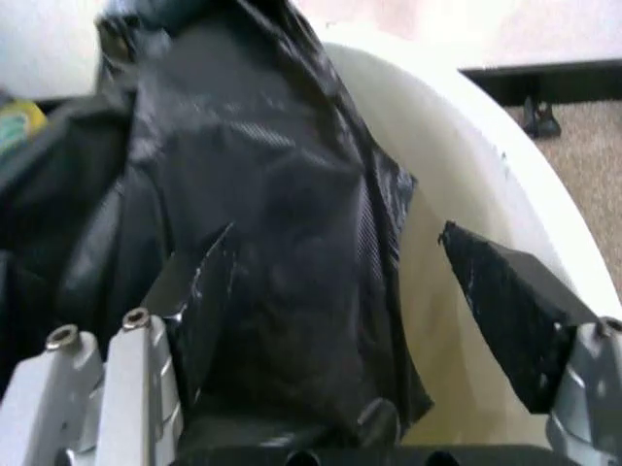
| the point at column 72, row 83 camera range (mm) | 554 |
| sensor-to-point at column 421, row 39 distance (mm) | 468 |
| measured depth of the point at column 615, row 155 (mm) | 438 |
